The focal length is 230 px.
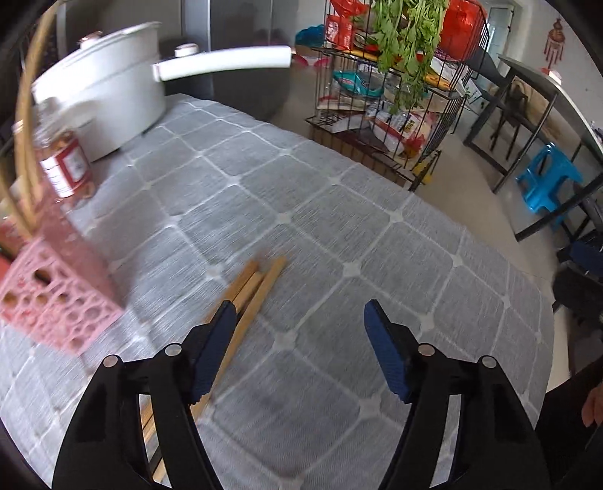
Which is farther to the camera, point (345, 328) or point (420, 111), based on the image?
point (420, 111)

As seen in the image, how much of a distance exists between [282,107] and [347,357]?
3.870ft

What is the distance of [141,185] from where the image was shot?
0.205 m

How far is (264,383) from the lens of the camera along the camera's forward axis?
4.67 inches

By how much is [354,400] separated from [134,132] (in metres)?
0.389

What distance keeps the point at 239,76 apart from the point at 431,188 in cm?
77.8

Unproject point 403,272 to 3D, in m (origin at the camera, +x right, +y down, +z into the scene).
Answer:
(0.079, 0.020, 0.168)

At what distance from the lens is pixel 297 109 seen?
1039mm

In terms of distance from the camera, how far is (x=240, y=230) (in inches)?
7.15

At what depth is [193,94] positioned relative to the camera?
0.413 m

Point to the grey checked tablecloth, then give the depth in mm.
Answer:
(339, 211), 200 mm

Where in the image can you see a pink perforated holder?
[56, 297]

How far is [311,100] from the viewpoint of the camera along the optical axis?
1.150 meters

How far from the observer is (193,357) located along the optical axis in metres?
0.068

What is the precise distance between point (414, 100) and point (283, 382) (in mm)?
387

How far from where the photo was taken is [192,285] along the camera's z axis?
0.496 ft

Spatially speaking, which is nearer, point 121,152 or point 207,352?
point 207,352

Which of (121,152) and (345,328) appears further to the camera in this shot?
(121,152)

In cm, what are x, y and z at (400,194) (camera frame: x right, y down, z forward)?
(10.1, -5.4, 21.9)
